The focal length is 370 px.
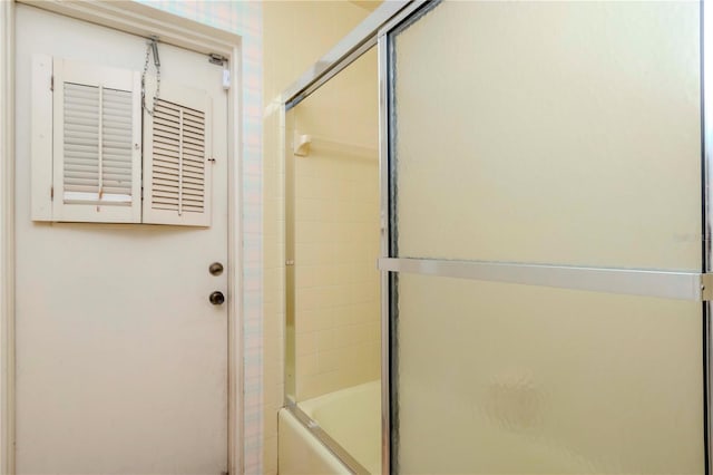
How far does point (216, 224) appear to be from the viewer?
1.57 meters

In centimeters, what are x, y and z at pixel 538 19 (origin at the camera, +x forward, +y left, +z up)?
(88, -43, 52)

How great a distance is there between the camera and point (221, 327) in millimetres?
1585

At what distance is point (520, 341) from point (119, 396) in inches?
55.7

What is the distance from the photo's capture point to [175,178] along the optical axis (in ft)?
4.75

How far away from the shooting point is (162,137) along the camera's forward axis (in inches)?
56.1

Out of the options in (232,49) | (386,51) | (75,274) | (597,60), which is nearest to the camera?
(597,60)

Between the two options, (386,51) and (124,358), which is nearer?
(386,51)

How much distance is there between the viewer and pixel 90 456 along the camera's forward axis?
1.33 meters

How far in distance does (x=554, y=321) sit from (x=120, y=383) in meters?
1.51

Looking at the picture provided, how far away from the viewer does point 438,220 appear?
3.16ft

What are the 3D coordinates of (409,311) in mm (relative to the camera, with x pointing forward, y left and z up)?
(1046, -149, -208)

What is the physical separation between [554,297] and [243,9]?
159 centimetres

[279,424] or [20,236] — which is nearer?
[20,236]

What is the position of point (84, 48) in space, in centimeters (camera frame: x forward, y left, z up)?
(134, 98, 68)

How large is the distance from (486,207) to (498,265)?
17 centimetres

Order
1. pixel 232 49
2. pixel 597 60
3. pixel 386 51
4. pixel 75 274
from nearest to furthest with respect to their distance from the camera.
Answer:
pixel 597 60
pixel 386 51
pixel 75 274
pixel 232 49

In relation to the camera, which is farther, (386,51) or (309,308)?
(309,308)

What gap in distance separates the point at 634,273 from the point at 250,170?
1.35m

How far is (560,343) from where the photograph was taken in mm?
1031

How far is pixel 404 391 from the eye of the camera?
3.46 ft

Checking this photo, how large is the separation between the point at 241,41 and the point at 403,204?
1063 mm

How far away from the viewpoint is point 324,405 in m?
1.62
